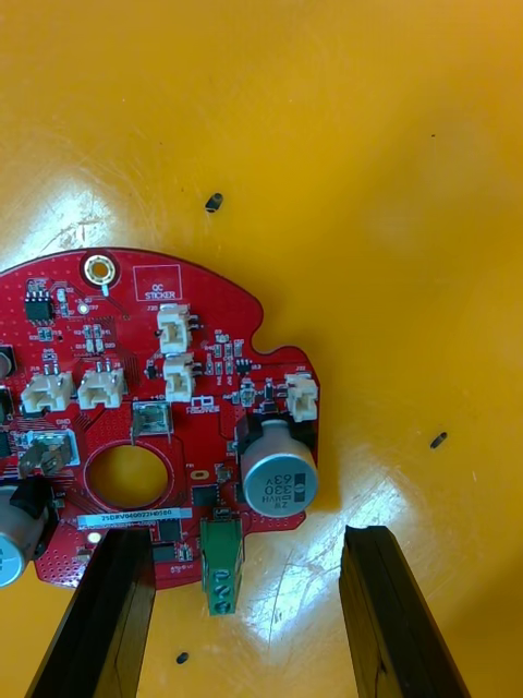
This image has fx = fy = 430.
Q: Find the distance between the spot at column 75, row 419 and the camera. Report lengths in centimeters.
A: Roughly 9.6cm
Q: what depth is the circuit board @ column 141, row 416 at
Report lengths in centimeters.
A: Roughly 9.6cm
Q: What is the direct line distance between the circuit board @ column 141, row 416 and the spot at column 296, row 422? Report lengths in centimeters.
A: Roughly 3.5cm
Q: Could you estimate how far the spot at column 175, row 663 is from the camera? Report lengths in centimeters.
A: Roughly 12.1cm
